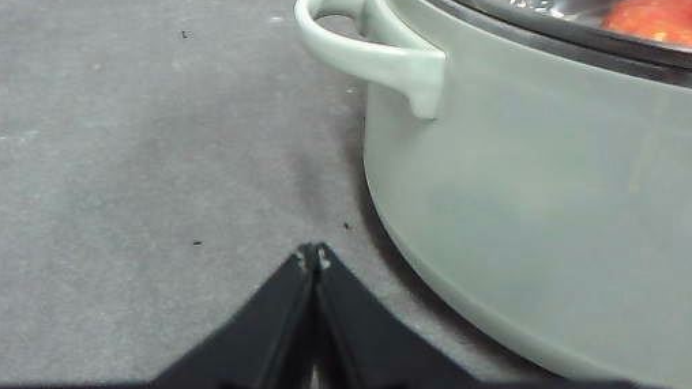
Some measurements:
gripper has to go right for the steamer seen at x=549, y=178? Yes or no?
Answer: Yes.
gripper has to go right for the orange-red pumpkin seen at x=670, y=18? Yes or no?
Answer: Yes.
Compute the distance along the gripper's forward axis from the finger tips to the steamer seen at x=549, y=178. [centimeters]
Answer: 5.0 centimeters.
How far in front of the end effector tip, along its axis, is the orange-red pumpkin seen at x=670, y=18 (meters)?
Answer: 0.139 meters.
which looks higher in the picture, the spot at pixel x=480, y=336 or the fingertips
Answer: The fingertips.
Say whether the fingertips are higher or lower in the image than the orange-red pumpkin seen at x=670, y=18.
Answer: Lower.
